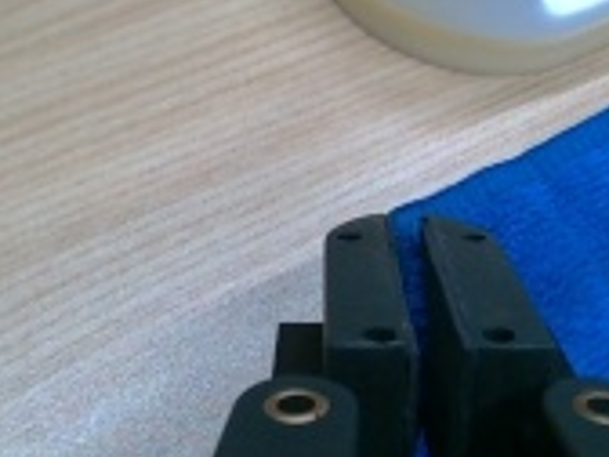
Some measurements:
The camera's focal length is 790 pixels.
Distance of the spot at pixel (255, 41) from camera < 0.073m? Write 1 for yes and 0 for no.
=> 0
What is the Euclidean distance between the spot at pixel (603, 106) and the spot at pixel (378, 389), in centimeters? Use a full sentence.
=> The straight-line distance between the spot at pixel (603, 106) and the spot at pixel (378, 389) is 10.6cm.
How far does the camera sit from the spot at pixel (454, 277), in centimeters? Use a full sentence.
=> In this image, the depth of the spot at pixel (454, 277) is roughly 8.9cm.
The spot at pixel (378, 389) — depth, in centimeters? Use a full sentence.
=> Measured from the camera, the spot at pixel (378, 389) is 7.7cm away.
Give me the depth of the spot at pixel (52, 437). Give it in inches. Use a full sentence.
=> The z-distance from the camera to the spot at pixel (52, 437) is 4.2in.
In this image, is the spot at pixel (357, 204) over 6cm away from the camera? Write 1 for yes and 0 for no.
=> 1
